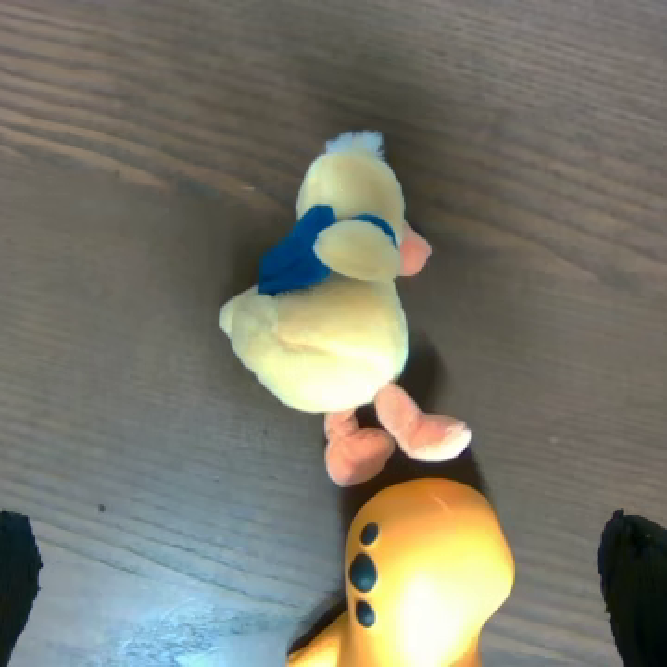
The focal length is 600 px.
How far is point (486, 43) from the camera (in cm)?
32.2
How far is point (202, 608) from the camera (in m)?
0.27
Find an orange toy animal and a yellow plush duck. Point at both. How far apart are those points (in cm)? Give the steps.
Orange toy animal: pixel (428, 556), depth ≈ 21.9 cm
Yellow plush duck: pixel (314, 325), depth ≈ 22.7 cm
Offset in the image plane ≈ 9.5 cm
Depth offset = 22.7 - 21.9 = 0.8 cm
Total distance = √(offset in the image plane² + depth offset²) = √(9.5² + 0.8²) = 9.5 cm
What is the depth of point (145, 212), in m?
0.30
